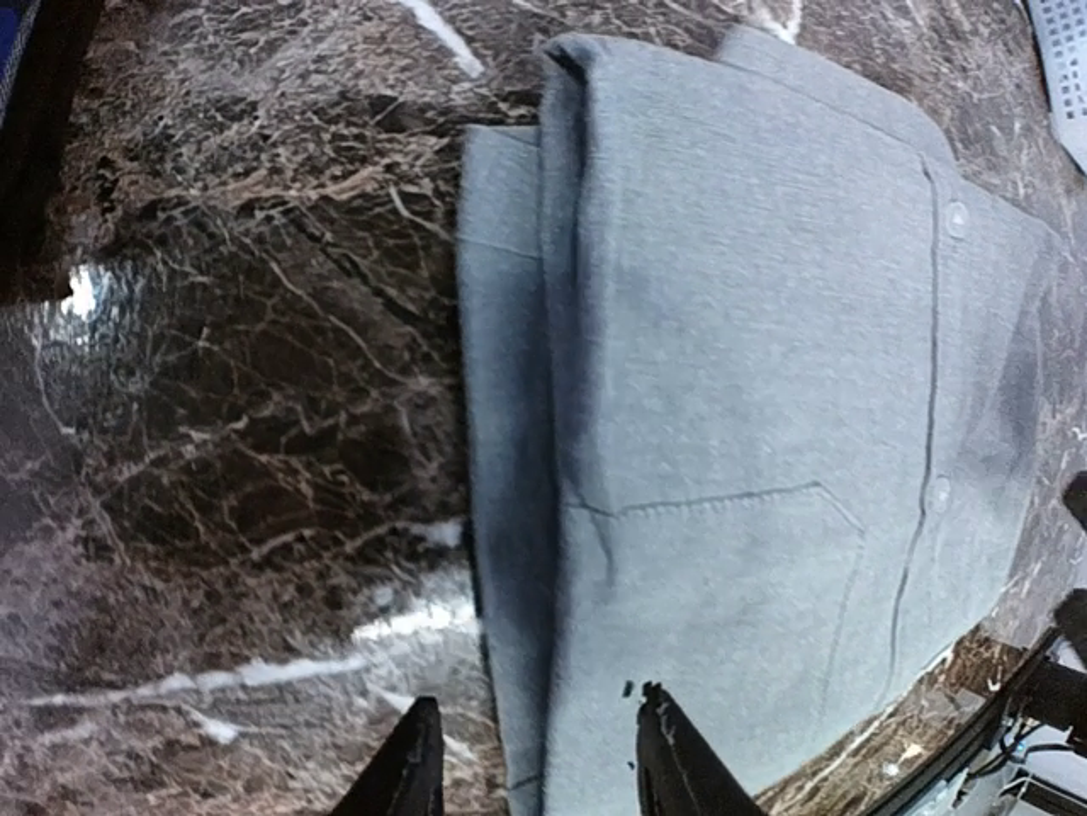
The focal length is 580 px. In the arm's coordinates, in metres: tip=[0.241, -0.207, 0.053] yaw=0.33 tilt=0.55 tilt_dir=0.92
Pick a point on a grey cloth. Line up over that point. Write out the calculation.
Grey cloth: pixel (749, 315)
Spot straight below the gripper: (462, 626)
Gap right in the image ≈ 0.057 m
Gap up in the image ≈ 0.069 m
Image right, in the arm's axes = (cos(yaw), sin(yaw)) = (cos(0.33), sin(0.33)) = (0.946, 0.324)
Image up, in the arm's axes = (-sin(yaw), cos(yaw)) = (-0.324, 0.946)
Move = gap right * image right + gap up * image up = 0.057 * (0.946, 0.324) + 0.069 * (-0.324, 0.946) = (0.032, 0.084) m
New position = tip + move = (0.241, -0.207) + (0.032, 0.084) = (0.273, -0.123) m
Length of the move = sqrt(0.032^2 + 0.084^2) = 0.090 m
Lined up to begin with (within 0.02 m)? 0.090 >= 0.02, so no
